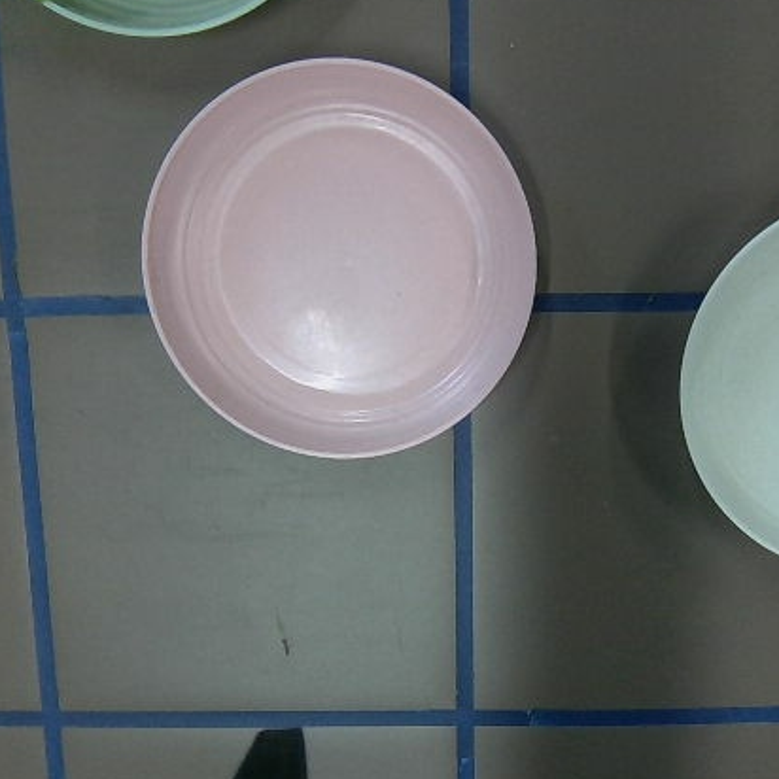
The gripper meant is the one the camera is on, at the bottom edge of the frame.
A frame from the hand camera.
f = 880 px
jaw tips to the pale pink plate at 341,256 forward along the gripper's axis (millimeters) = 322
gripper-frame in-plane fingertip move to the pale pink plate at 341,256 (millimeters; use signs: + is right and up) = -100, 114
